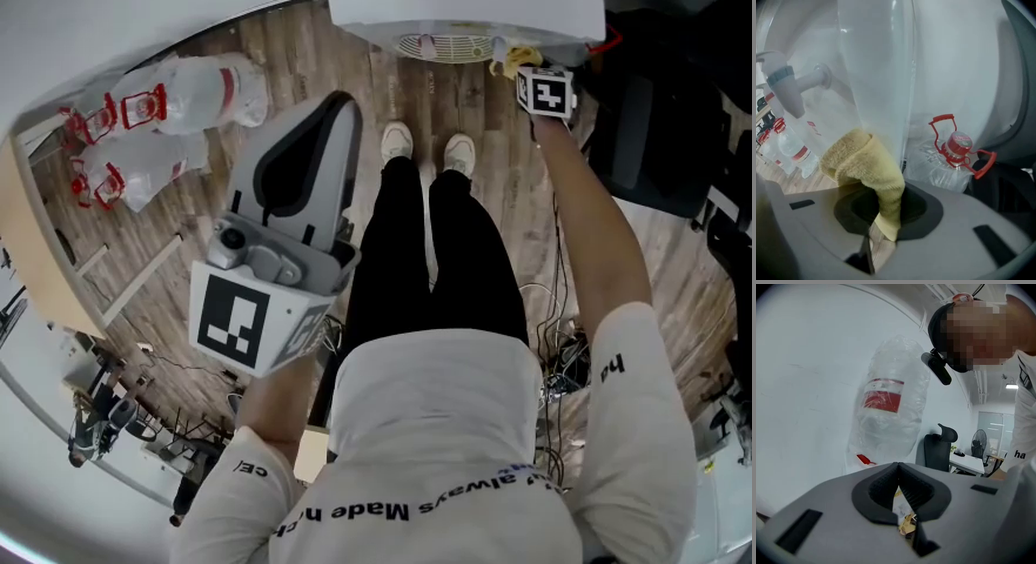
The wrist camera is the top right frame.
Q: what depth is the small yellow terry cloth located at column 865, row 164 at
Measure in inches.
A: 2.7 in
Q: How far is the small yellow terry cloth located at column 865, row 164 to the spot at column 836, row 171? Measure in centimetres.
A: 3.4 cm
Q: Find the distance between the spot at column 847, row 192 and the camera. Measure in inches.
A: 2.5 in
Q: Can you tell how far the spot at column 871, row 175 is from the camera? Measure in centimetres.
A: 6.9 cm
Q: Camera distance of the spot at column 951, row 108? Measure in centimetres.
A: 26.2 cm
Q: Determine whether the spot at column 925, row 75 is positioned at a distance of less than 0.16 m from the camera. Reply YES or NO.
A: NO
